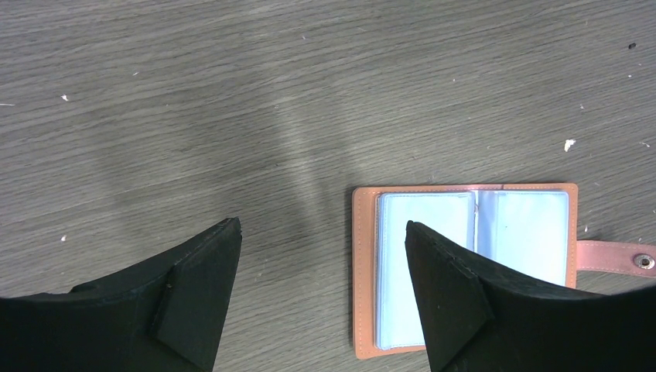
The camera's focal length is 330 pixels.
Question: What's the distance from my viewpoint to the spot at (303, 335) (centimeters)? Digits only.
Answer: 20.3

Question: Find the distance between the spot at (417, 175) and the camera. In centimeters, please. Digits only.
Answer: 21.0

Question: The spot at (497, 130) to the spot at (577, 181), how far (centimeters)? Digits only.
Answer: 7.4

